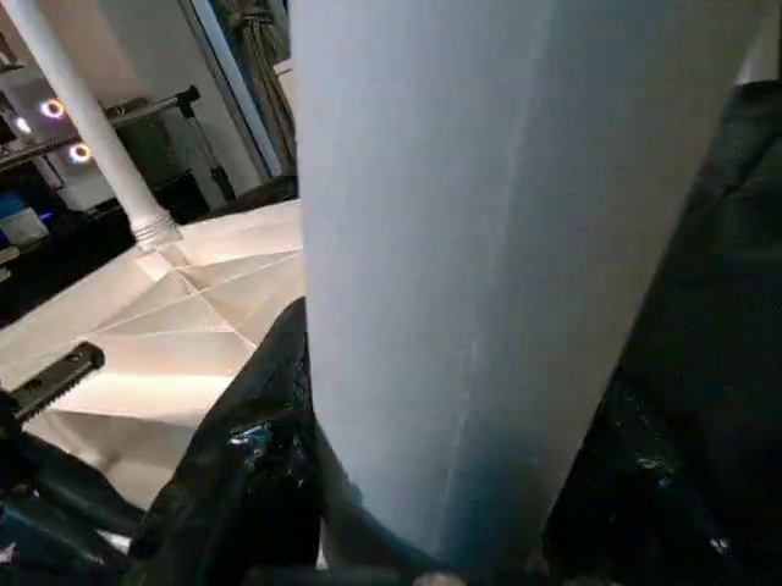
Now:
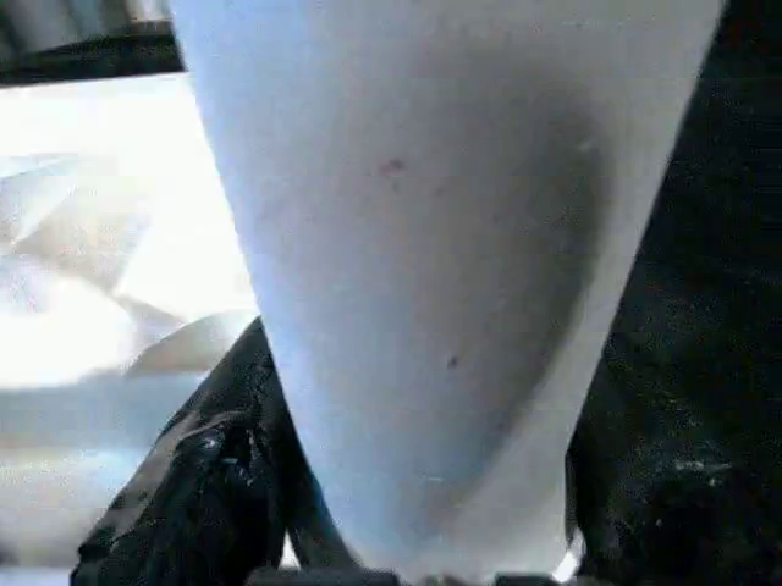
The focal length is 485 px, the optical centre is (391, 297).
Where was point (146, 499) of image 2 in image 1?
on the gripper
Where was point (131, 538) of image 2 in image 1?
on the gripper
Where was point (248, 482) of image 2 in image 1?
on the gripper
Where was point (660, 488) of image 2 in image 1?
on the gripper
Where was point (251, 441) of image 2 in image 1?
on the gripper
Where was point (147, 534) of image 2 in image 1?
on the gripper
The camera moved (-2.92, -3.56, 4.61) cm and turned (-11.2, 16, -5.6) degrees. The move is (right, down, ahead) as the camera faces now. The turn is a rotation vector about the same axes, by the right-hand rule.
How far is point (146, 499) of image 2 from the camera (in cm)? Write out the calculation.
In image 1: it moves with the camera, so can't triangulate
Estimated depth ≈ 5.8 cm
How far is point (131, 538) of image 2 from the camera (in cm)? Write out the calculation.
In image 1: it moves with the camera, so can't triangulate
Estimated depth ≈ 5.4 cm
